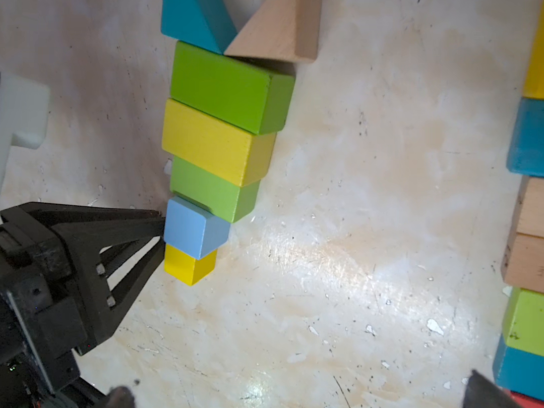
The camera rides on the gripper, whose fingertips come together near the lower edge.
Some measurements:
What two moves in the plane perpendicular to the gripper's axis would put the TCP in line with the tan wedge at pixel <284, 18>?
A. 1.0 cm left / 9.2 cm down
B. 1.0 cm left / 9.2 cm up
B
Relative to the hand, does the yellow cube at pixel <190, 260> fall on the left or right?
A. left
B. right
A
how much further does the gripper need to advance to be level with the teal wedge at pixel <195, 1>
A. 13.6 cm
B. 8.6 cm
A
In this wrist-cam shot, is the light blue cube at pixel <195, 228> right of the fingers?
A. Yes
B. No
B
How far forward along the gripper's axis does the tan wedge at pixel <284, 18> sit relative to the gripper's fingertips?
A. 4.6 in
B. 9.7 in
A
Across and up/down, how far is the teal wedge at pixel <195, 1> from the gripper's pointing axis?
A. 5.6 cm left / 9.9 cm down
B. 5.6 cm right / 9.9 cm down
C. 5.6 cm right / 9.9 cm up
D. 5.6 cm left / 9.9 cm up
D
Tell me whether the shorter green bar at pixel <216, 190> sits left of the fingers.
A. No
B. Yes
B
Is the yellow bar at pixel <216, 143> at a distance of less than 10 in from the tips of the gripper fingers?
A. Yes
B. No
A
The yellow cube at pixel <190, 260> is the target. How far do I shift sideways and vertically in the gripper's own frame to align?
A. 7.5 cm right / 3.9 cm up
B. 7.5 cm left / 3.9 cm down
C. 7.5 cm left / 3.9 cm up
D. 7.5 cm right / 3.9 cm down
B
